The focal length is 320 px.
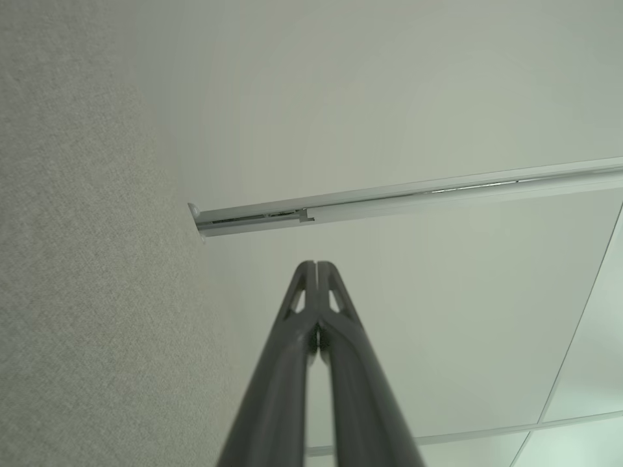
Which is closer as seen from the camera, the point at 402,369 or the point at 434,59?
the point at 434,59

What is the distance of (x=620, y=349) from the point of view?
0.977 m

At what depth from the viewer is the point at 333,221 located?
0.752m

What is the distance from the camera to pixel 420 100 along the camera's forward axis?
2.101 feet

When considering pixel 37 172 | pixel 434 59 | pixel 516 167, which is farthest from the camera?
pixel 516 167

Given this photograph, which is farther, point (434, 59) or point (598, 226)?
point (598, 226)

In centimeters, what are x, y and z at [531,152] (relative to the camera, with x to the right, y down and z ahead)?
(49.0, -18.3, 69.0)

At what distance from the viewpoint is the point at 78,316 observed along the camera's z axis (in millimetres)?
191

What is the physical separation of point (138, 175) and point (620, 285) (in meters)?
1.216

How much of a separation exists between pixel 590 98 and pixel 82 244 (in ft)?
2.968

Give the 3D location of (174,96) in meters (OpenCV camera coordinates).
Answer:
(-0.265, -0.265, 0.632)

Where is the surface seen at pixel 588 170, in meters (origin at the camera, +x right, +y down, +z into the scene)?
(0.654, -0.151, 0.714)

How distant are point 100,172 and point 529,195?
830 millimetres

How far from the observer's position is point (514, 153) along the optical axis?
69.0 centimetres

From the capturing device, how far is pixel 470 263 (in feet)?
2.657

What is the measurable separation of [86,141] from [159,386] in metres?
0.196

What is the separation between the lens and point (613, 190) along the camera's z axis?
730 mm

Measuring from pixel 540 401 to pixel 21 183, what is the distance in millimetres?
1479

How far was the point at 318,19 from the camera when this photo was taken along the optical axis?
0.576 metres

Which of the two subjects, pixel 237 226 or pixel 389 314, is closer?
pixel 237 226

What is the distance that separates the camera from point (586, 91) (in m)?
0.635

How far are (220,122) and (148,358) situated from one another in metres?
0.520

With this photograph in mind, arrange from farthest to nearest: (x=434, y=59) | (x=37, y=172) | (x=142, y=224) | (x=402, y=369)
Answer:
1. (x=402, y=369)
2. (x=434, y=59)
3. (x=142, y=224)
4. (x=37, y=172)
